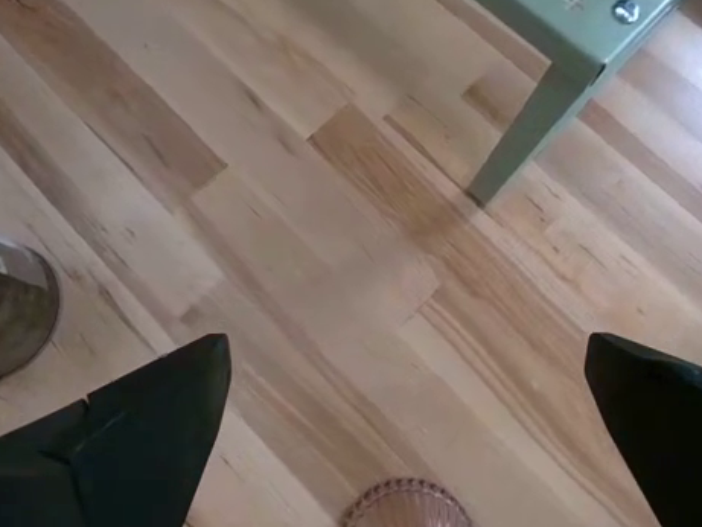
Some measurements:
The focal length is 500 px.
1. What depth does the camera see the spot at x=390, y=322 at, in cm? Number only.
27.2
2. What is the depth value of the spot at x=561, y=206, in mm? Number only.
290
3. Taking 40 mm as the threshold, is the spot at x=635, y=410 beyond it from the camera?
yes
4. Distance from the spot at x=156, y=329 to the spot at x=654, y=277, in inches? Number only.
11.2
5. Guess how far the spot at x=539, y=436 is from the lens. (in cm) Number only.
25.7
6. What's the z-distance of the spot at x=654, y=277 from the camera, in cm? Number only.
27.9
